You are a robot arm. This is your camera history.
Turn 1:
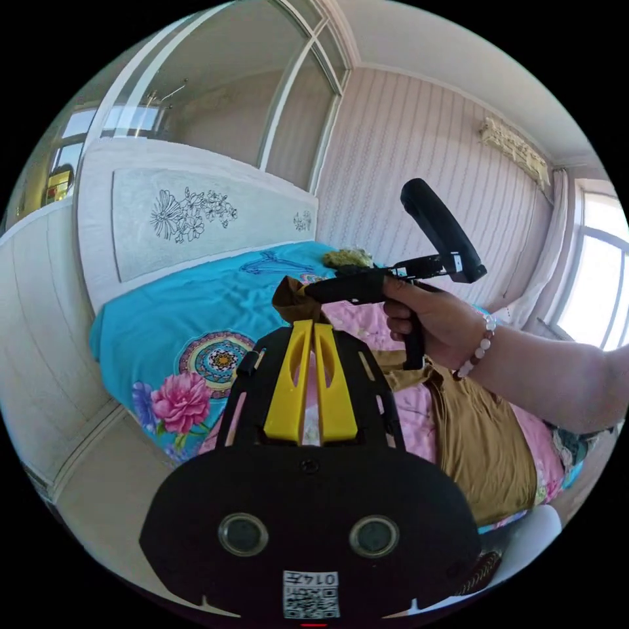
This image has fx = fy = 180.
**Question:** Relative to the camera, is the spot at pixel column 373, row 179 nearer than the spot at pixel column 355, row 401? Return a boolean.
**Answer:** False

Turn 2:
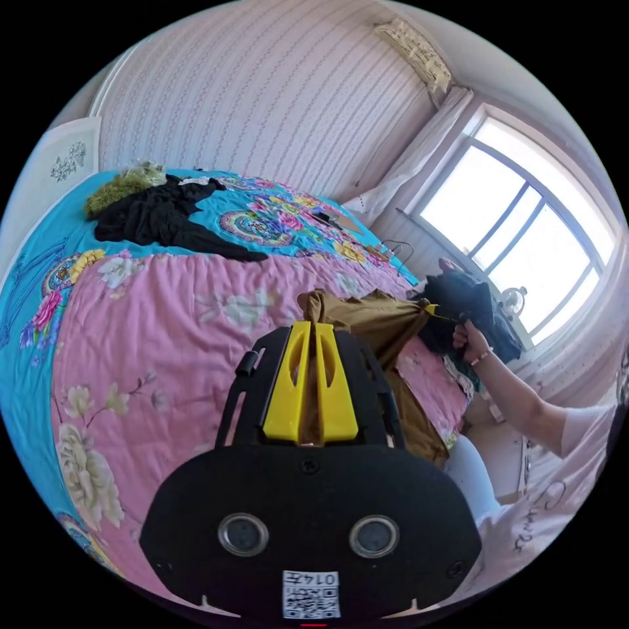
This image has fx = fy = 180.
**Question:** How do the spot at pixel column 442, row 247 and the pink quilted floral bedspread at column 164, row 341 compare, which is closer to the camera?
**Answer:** The pink quilted floral bedspread at column 164, row 341 is closer to the camera.

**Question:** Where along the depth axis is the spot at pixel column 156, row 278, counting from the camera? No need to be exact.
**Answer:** The camera is 0.4 metres from the spot at pixel column 156, row 278.

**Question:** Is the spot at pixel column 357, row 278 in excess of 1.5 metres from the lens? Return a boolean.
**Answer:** False

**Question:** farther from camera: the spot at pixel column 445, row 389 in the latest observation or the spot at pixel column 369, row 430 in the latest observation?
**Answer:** The spot at pixel column 445, row 389 in the latest observation is more distant.

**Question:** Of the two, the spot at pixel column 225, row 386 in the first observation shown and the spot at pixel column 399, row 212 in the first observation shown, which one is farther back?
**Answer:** The farther one is the spot at pixel column 399, row 212 in the first observation shown.

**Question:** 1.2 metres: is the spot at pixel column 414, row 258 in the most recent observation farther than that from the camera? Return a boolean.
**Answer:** True

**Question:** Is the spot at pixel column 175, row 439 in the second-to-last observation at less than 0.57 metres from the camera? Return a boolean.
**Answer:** True

